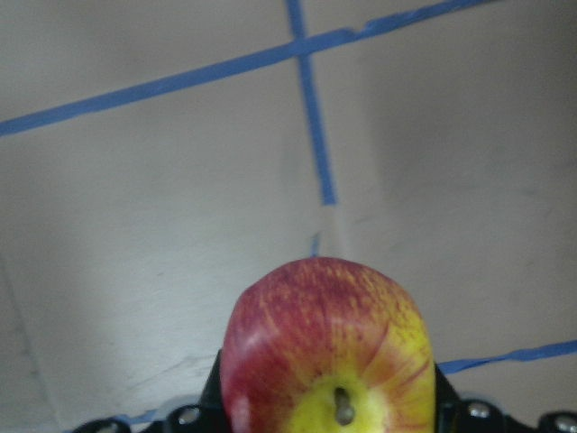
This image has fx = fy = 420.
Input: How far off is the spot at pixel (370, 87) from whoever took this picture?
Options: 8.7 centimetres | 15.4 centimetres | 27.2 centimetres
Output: 27.2 centimetres
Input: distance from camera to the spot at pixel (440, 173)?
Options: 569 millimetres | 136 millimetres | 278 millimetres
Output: 278 millimetres
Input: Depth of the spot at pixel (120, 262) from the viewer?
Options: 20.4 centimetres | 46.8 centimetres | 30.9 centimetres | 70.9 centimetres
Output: 30.9 centimetres
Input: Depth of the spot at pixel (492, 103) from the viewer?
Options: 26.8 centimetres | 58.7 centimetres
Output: 26.8 centimetres
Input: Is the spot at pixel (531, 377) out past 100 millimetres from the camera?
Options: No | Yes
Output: Yes
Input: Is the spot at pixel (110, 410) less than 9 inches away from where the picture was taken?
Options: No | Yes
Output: No
